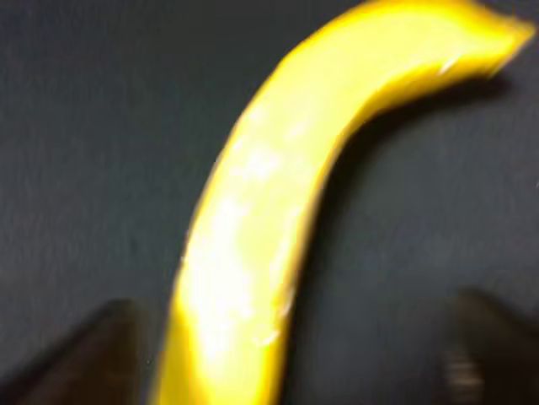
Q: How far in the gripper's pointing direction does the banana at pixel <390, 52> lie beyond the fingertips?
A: 6.3 centimeters
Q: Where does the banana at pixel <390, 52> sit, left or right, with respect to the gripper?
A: Right
